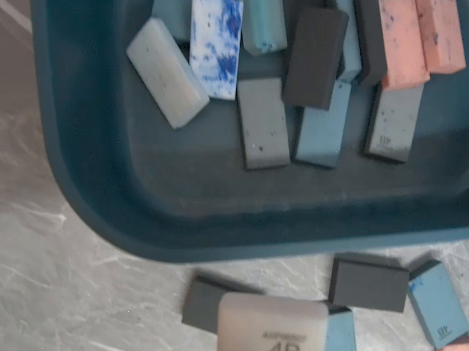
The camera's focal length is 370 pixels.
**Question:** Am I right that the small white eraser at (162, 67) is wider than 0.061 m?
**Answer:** no

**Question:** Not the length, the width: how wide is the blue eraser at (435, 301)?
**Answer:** I'd say 0.028 m.

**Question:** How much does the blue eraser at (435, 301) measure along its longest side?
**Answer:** It comes to about 0.048 m.

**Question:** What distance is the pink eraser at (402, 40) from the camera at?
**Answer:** It's 0.197 m away.

